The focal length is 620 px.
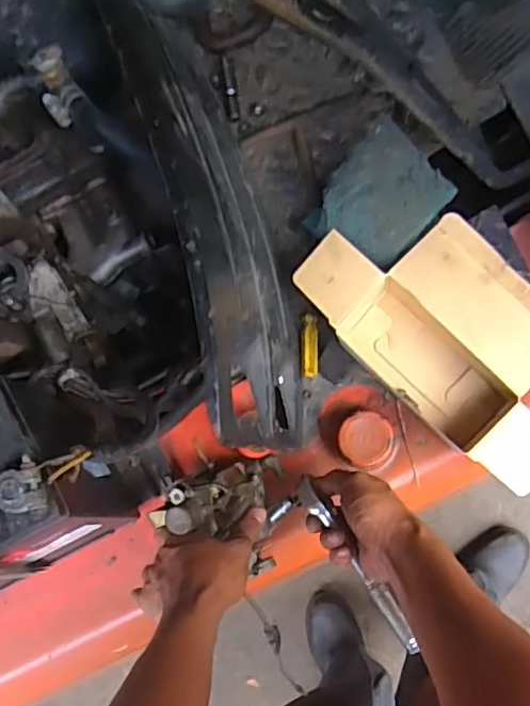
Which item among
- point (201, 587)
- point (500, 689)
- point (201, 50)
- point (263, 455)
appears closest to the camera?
point (500, 689)

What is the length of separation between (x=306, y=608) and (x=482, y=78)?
950 mm

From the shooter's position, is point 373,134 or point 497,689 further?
point 373,134

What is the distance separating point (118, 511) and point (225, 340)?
0.247 m

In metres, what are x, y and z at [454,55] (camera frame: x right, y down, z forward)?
(0.195, -0.287, 0.710)

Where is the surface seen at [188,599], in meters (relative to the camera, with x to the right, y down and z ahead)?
(-0.060, 0.191, 0.457)

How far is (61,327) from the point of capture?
66.4 centimetres

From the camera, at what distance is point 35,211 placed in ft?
2.364

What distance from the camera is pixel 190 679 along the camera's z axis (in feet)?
1.299

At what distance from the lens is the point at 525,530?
1.244 meters

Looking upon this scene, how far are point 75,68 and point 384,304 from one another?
364 millimetres

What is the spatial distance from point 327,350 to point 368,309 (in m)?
0.060

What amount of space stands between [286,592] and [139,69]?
98.0cm

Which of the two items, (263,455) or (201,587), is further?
(263,455)

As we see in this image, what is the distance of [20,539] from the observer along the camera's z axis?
1.542 feet

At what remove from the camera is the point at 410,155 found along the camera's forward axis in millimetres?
646

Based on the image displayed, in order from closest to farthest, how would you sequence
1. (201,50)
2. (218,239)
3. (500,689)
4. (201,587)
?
(500,689), (201,587), (218,239), (201,50)

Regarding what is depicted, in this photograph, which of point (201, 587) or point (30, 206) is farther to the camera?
point (30, 206)

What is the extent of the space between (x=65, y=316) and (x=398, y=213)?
0.341m

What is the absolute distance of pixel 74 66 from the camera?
2.218 feet

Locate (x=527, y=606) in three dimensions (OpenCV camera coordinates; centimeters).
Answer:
(55.5, 53.0, 119.7)

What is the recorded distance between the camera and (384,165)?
2.124ft

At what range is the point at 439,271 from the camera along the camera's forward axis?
24.56 inches
